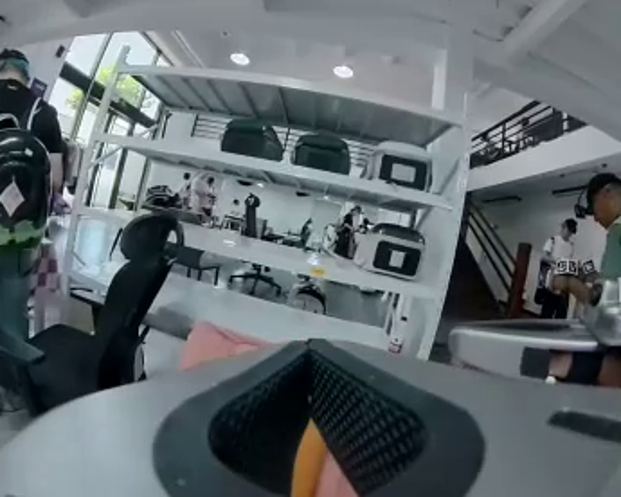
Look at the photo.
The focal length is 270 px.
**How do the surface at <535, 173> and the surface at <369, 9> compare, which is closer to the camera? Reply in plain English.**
In this photo, of the surface at <535, 173> and the surface at <369, 9>, the one closer to the camera is the surface at <369, 9>.

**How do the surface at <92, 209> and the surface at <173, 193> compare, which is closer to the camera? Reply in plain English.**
In this photo, of the surface at <92, 209> and the surface at <173, 193>, the one closer to the camera is the surface at <92, 209>.

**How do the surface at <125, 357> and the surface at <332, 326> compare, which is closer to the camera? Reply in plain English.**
In this photo, of the surface at <125, 357> and the surface at <332, 326>, the one closer to the camera is the surface at <125, 357>.

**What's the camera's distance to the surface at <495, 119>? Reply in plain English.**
Along the camera's viewing axis, the surface at <495, 119> is 4.43 metres out.

